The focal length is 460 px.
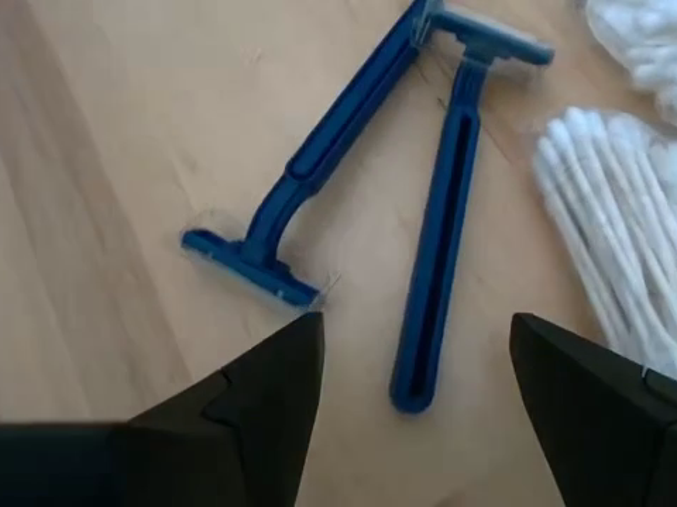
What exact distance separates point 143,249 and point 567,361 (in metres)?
0.116

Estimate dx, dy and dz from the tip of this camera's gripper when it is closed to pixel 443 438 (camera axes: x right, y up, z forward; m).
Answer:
(0.006, -0.025, 0.001)

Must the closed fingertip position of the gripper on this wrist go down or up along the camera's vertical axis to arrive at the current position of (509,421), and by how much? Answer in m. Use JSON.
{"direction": "down", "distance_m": 0.021}

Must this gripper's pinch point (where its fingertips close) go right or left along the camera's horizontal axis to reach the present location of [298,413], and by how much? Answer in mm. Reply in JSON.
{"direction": "left", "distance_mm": 27}

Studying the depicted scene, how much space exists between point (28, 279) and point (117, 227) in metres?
0.029

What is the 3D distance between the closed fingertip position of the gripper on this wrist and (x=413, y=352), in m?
0.005

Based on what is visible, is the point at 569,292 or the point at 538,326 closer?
the point at 538,326

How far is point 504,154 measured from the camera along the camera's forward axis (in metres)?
0.134

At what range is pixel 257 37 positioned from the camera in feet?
0.529

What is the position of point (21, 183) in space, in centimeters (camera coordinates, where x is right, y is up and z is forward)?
(-9.9, 2.2, 15.2)

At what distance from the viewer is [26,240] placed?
144mm

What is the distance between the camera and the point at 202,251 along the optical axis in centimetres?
12.5

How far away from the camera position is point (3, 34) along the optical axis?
176 mm

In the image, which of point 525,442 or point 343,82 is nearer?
point 525,442

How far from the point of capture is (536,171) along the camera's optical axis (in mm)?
122

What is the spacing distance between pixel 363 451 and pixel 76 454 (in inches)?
3.37

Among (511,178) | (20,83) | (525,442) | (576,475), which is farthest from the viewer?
(20,83)

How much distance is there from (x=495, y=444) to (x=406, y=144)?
0.288 ft

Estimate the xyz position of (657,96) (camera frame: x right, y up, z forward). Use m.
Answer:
(0.090, 0.044, 0.120)

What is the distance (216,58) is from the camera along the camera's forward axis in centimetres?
16.0

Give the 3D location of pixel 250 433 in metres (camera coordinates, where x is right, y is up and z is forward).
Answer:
(-0.012, -0.025, 0.064)

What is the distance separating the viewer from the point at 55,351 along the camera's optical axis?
13.1cm

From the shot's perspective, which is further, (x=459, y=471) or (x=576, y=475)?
(x=459, y=471)

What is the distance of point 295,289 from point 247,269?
0.013 meters

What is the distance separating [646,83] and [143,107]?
0.156 meters

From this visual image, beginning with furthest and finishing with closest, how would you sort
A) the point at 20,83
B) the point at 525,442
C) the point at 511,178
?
the point at 20,83, the point at 511,178, the point at 525,442

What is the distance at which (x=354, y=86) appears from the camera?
0.434ft
